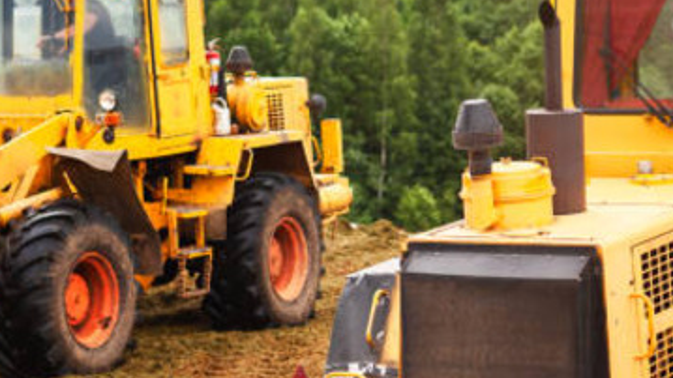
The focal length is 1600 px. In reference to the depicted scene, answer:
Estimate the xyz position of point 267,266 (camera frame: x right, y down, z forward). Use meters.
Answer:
(-0.51, 0.58, 11.87)

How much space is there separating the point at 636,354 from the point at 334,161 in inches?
338

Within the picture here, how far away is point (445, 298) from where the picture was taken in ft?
17.7

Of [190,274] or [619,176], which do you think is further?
[190,274]

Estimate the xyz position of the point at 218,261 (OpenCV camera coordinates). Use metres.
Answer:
(-0.88, 0.54, 11.90)

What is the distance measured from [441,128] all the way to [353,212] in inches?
210

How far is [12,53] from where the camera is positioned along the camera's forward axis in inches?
435

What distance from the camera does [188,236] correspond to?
11.8 m

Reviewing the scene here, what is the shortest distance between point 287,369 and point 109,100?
2.21 metres

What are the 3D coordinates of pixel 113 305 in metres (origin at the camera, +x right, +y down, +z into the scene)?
(-1.45, 0.77, 10.37)

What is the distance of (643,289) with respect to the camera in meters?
5.57

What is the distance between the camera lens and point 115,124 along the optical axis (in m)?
10.9

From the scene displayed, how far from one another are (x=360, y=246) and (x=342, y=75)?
96.7 ft

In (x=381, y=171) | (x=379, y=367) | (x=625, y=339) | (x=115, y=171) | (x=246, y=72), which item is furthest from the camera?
(x=381, y=171)

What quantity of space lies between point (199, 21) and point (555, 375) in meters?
7.09

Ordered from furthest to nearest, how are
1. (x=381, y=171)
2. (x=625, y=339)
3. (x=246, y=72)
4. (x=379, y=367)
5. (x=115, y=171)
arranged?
(x=381, y=171) → (x=246, y=72) → (x=115, y=171) → (x=379, y=367) → (x=625, y=339)

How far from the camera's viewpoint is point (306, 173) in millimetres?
12942

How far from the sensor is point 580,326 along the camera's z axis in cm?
524

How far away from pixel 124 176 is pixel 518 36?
141 feet

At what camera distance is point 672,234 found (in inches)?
229

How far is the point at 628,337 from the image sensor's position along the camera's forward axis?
538 centimetres

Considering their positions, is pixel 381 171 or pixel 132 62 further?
pixel 381 171

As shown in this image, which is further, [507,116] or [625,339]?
[507,116]
